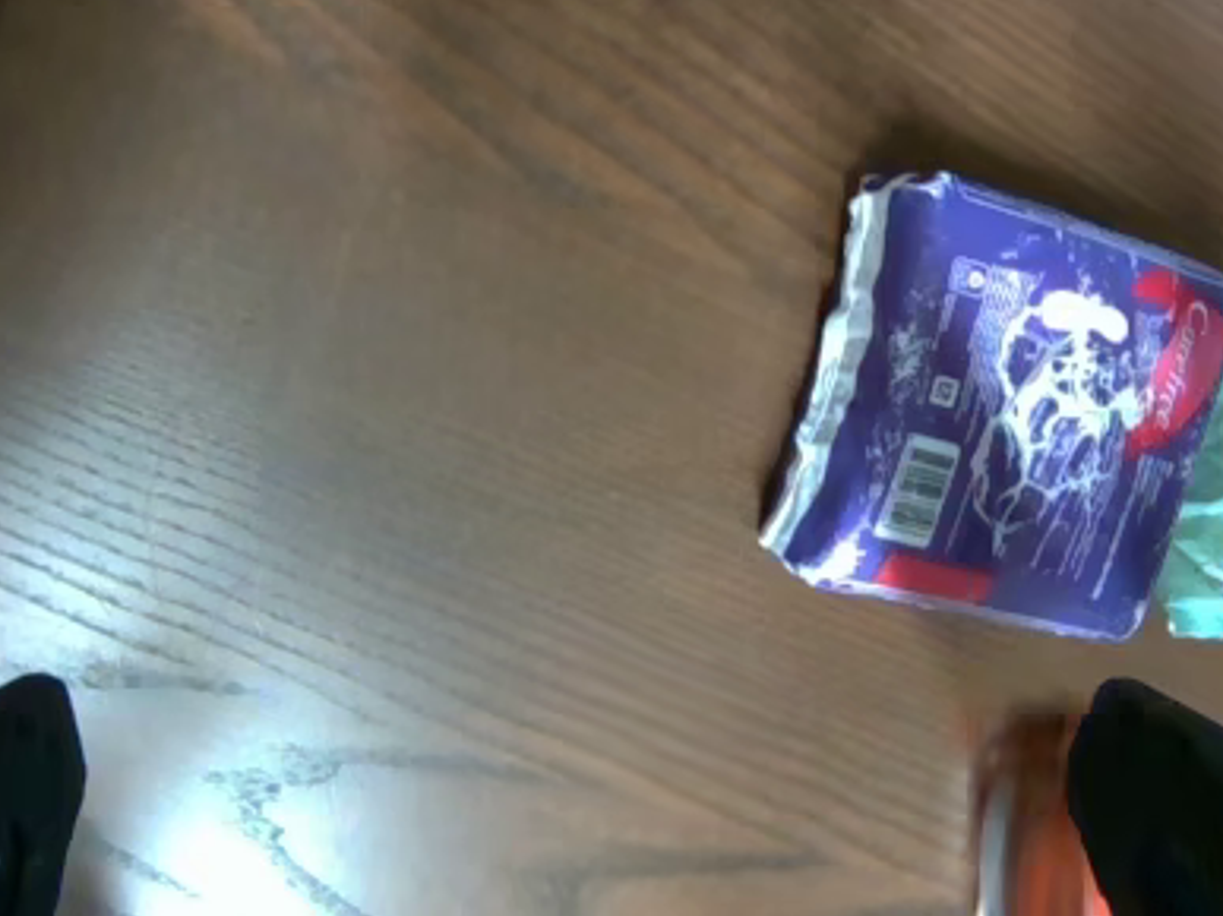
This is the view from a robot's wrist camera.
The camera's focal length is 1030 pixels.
**Question:** Find the true width of the purple foil packet at (1022, 358).
**Answer:** 4.8 inches.

**Question:** Report the depth value at the purple foil packet at (1022, 358).
**Answer:** 11.9 inches.

